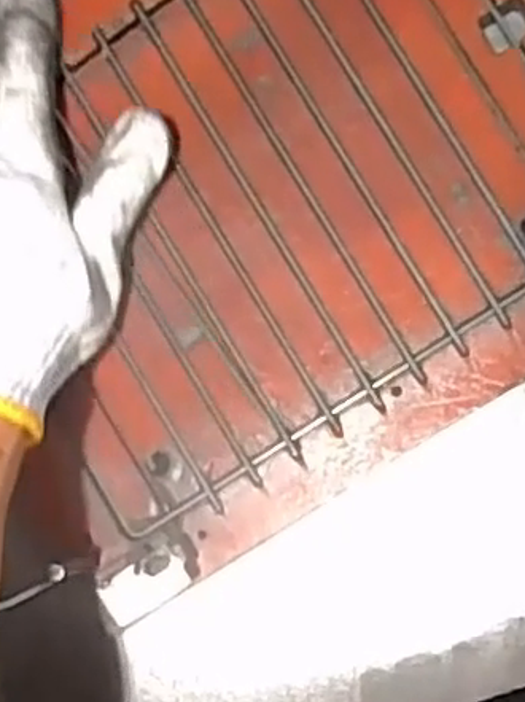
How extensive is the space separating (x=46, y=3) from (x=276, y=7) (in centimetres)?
9.6

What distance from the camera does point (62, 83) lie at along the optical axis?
1.464 ft

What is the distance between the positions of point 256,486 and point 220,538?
0.090 feet

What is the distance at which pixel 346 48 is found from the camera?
420mm

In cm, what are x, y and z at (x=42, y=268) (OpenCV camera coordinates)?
(-8.3, -3.0, 39.7)

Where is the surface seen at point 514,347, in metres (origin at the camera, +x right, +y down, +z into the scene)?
(0.101, -0.001, 0.392)

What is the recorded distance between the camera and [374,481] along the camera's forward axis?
0.418 m

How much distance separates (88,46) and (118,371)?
0.446 ft

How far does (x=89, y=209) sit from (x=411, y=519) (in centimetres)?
18.2

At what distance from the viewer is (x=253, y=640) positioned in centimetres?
42.4

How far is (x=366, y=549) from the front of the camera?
0.416 metres

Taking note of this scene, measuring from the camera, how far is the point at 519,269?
0.394 meters

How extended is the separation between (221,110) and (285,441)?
0.139 metres

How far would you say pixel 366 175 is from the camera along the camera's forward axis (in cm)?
41.4

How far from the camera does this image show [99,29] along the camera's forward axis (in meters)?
0.444

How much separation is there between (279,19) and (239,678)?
27.7 centimetres

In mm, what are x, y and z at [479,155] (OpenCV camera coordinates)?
(87, -76, 402)

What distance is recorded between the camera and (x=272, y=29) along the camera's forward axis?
428 millimetres
